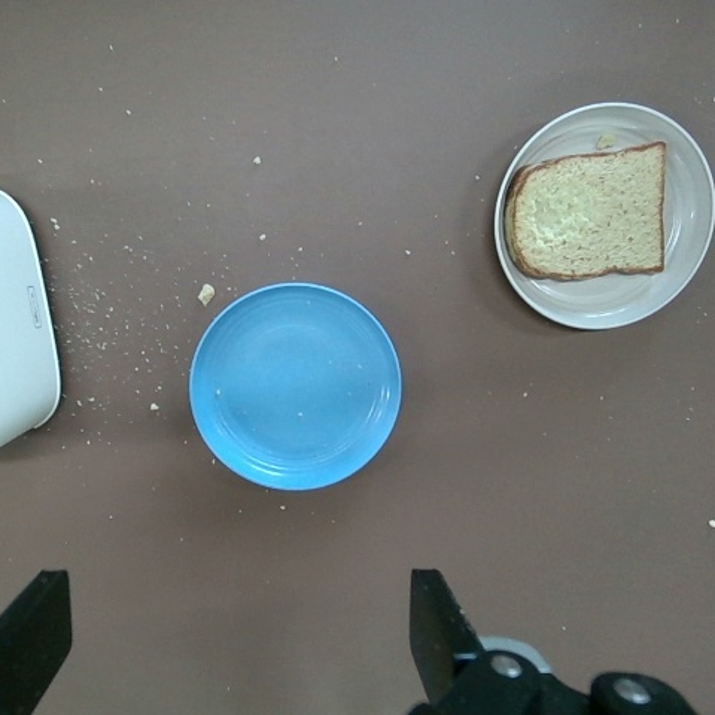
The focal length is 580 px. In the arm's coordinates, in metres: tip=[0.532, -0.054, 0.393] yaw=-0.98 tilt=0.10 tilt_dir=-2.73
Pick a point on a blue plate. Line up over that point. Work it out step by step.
Blue plate: pixel (295, 368)
Where the gripper would land: (276, 350)
Offset right in the image ≈ 0.019 m
Offset up in the image ≈ -0.019 m
Image right, in the arm's axes = (cos(yaw), sin(yaw)) = (cos(-0.98), sin(-0.98)) = (0.557, -0.830)
Image up, in the arm's axes = (-sin(yaw), cos(yaw)) = (0.830, 0.557)
Move = offset right · image right + offset up · image up = 0.019 · (0.557, -0.830) + (-0.019) · (0.830, 0.557) = (-0.005, -0.026) m
Target = tip + move = (0.532, -0.054) + (-0.005, -0.026) = (0.527, -0.080) m
Distance to move = √((-0.005)² + (-0.026)²) = 0.026 m
Lined up before the move (within 0.02 m)? 0.026 ≥ 0.02, so no
